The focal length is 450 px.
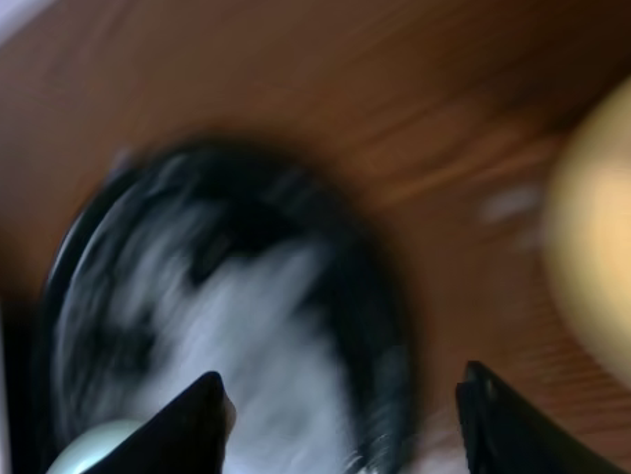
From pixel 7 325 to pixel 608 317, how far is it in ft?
1.721

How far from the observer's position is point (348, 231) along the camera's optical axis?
0.301 meters

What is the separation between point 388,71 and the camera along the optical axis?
0.299m

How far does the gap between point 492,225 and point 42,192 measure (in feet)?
1.411

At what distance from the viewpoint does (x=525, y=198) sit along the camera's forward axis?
0.826 feet

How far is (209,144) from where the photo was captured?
36.4cm

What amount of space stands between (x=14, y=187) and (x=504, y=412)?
54.5 cm

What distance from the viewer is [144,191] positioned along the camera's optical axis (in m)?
0.391

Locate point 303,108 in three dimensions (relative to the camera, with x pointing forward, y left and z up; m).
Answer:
(0.327, 0.008, 0.094)

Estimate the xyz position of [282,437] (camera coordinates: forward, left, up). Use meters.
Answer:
(0.309, 0.022, -0.138)

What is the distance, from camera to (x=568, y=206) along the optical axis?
0.240 m

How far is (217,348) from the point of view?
34.2 cm

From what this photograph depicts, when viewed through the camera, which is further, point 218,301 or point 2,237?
point 2,237

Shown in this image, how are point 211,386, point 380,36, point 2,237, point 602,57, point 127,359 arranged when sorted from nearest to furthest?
point 211,386
point 602,57
point 380,36
point 127,359
point 2,237

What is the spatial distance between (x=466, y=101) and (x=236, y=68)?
0.185 m

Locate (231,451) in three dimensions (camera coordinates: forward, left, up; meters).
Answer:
(0.327, 0.061, -0.156)

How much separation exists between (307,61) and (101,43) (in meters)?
0.235

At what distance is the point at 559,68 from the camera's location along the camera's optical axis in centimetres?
25.0

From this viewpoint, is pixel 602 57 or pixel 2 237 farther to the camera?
pixel 2 237

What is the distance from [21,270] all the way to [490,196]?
1.494 feet

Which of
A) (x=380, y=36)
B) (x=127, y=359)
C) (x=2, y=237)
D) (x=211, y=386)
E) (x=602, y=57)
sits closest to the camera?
(x=211, y=386)

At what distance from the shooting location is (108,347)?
39.6cm

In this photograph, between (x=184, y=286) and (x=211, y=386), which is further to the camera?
(x=184, y=286)
